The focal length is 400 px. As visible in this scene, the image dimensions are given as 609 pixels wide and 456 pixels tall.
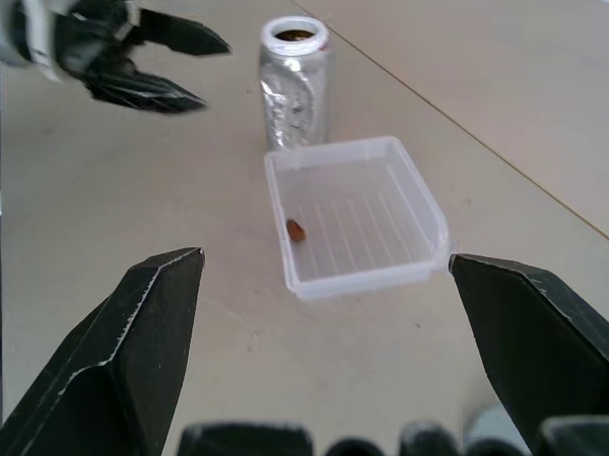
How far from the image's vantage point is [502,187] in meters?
0.325

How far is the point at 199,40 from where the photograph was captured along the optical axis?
12.28 inches

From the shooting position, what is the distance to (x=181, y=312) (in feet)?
0.280

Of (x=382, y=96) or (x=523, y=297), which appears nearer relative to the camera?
(x=523, y=297)

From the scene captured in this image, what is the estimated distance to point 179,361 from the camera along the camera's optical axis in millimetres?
82

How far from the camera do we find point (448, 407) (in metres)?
0.218

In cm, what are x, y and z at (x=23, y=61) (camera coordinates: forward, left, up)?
(26.5, 19.2, 11.4)

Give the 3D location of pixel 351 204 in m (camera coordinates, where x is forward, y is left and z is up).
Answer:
(0.309, -0.036, 0.018)

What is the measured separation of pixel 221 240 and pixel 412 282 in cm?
13.8

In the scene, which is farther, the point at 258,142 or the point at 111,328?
the point at 258,142

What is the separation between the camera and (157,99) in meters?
0.319

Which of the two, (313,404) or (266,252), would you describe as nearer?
(313,404)

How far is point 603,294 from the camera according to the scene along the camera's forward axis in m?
0.261

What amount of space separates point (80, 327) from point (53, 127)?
0.394 meters

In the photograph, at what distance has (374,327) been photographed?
9.81 inches

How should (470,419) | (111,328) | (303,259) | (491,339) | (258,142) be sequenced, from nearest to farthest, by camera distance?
(111,328), (491,339), (470,419), (303,259), (258,142)

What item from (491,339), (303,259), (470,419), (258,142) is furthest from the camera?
(258,142)

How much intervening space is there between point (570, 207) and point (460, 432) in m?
0.201

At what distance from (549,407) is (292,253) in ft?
0.714

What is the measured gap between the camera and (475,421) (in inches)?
8.36

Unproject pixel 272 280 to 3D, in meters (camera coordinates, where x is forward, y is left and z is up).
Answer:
(0.272, 0.022, -0.035)

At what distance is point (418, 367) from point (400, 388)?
0.017 m

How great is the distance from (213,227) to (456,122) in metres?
0.249
